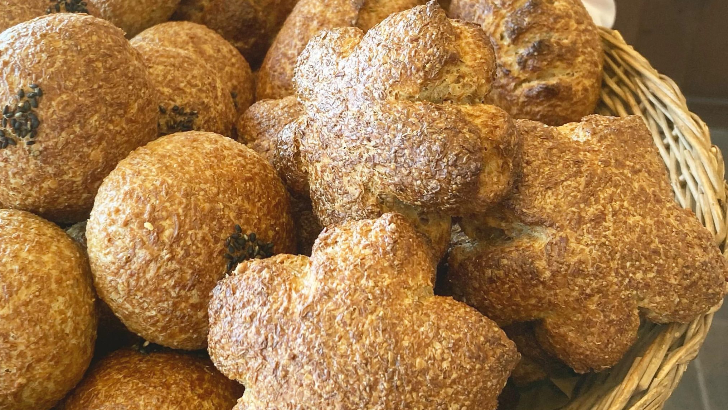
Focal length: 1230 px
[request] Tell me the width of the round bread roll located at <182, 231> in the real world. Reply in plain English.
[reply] 3.2 inches or so.
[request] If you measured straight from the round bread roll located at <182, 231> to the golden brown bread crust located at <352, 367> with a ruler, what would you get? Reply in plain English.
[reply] ~3.4 inches
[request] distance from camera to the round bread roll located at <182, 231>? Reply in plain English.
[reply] Roughly 18.7 inches.
